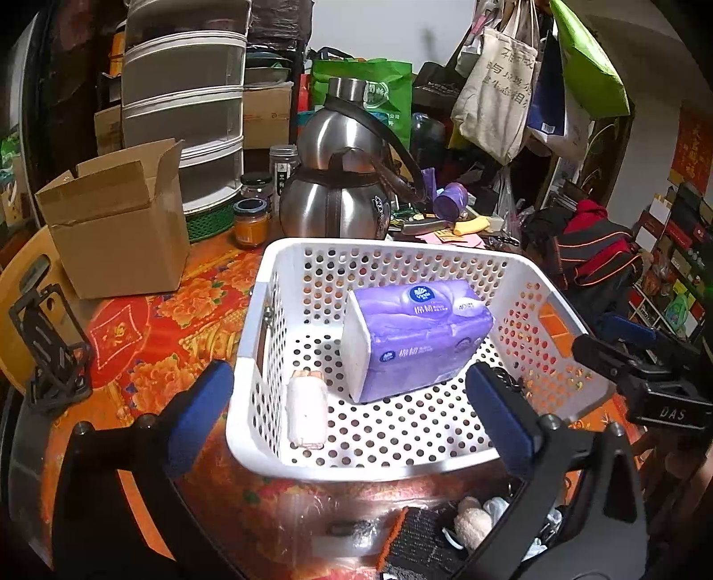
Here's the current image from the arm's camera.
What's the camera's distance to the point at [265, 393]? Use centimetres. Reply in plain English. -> Measured from the camera, the point at [265, 393] is 17.0 centimetres away.
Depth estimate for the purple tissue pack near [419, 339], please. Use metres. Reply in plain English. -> The range from the camera to the purple tissue pack near [419, 339] is 0.201 metres.
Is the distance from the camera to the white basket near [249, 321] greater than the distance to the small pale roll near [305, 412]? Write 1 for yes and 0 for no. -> 0
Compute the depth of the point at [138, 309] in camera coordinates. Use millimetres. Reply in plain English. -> Seen from the camera, the point at [138, 309] lies at a depth of 307 millimetres.
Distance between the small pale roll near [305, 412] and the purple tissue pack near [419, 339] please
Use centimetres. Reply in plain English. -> The actual distance between the small pale roll near [305, 412] and the purple tissue pack near [419, 339] is close to 11.8 centimetres.
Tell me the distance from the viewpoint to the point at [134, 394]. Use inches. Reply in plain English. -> The estimated depth of the point at [134, 394] from the camera is 8.5 inches.
